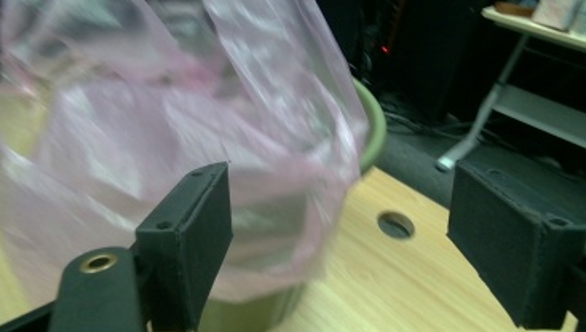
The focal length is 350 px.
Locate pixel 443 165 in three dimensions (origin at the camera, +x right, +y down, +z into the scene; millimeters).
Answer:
(733, -4, 1659)

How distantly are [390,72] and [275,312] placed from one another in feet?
6.612

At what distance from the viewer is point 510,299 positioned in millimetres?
75

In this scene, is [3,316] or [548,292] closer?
[548,292]

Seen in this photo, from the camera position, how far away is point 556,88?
1632mm

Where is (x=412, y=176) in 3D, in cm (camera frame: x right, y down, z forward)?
(56.3, 4.9, 160.4)

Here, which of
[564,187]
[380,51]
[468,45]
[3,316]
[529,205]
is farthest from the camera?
[380,51]

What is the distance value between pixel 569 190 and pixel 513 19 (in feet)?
3.204

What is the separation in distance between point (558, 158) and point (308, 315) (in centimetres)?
205.6

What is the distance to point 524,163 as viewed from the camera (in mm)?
1807

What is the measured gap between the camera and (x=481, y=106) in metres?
1.786

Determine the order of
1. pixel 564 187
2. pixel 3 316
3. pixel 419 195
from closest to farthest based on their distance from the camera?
pixel 3 316, pixel 419 195, pixel 564 187

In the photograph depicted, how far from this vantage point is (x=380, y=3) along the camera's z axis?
1.858 m

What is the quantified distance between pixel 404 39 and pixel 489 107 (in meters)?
0.596

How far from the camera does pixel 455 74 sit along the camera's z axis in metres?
1.594

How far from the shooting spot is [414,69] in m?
1.869

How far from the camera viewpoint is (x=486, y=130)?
1915mm

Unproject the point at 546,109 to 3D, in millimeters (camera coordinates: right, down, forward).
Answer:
(1240, -276, 1620)

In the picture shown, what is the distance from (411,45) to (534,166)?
92.9 cm

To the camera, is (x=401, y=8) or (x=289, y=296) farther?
(x=401, y=8)

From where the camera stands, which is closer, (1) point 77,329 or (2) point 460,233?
(1) point 77,329

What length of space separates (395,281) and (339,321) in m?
0.083

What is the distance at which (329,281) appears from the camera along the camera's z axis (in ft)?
1.203
